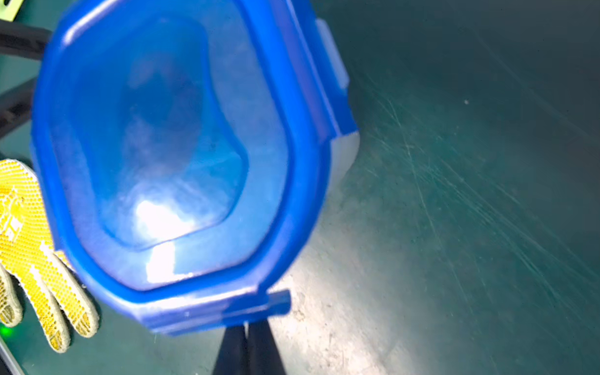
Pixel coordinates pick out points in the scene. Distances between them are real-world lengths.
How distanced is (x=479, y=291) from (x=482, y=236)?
0.027 m

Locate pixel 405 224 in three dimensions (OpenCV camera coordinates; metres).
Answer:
(0.057, 0.018, 0.205)

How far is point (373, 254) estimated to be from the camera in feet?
0.695

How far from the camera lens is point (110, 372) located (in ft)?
0.926

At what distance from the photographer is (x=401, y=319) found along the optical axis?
212 millimetres

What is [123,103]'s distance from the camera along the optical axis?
0.079 meters

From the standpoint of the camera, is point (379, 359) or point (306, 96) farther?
point (379, 359)

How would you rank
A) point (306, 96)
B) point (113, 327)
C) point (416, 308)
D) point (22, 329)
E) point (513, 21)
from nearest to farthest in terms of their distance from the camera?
point (306, 96) → point (513, 21) → point (416, 308) → point (113, 327) → point (22, 329)

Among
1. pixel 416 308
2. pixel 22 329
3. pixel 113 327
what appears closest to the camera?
pixel 416 308

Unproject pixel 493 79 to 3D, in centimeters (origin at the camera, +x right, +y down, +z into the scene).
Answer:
(9.7, -5.3, 18.5)

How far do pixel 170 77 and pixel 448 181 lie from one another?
165 millimetres

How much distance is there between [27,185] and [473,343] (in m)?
0.367

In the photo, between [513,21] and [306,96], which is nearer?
[306,96]

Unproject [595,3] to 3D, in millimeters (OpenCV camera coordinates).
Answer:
(135, -81, 171)

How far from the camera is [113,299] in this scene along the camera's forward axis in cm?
7.8

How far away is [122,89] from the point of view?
7.8 cm

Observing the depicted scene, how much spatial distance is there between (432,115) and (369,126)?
0.106 ft

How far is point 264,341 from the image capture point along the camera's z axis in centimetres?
8.3

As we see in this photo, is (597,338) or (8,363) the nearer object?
(597,338)

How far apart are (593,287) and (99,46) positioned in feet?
0.758

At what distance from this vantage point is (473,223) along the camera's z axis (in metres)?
0.197

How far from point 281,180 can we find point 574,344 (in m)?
0.194

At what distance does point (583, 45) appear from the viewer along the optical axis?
175mm
